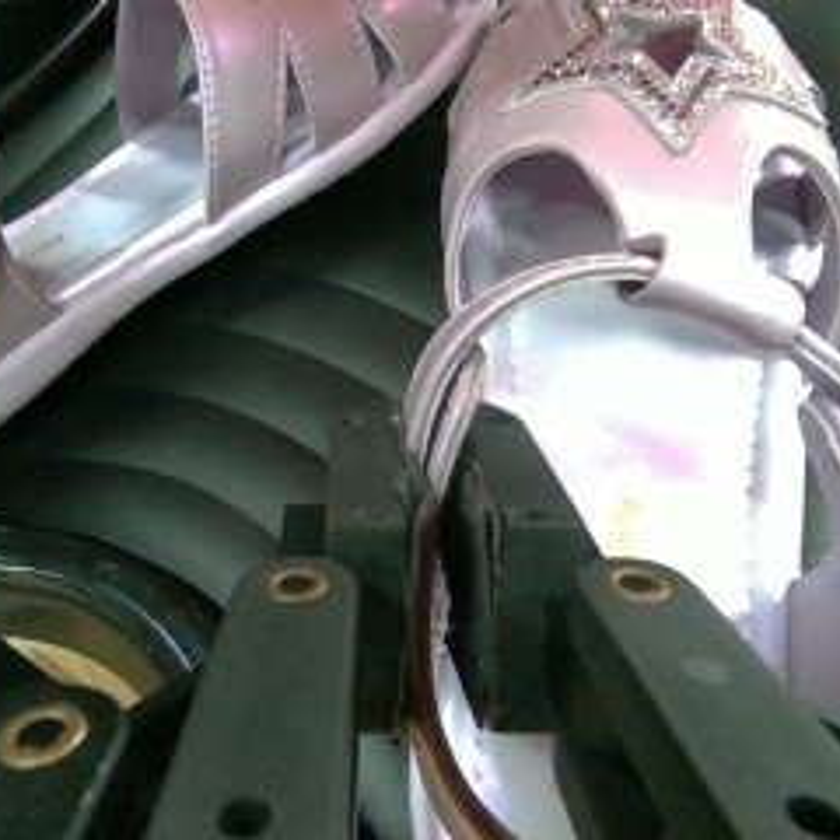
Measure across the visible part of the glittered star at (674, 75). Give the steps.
Real span ≈ 3.2 cm
Edge pixels: (537, 75), (782, 75)
Span in the image = 782 − 537 = 245 px
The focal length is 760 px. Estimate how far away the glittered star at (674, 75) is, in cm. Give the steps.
Depth = focal length × real span ÷ span in the image = 760 × 3.2 ÷ 245 = 9.9 cm
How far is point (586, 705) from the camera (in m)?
0.07
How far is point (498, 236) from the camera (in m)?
0.13
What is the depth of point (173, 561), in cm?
14.2
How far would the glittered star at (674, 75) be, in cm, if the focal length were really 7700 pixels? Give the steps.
Depth = focal length × real span ÷ span in the image = 7700 × 3.2 ÷ 245 = 100.6 cm
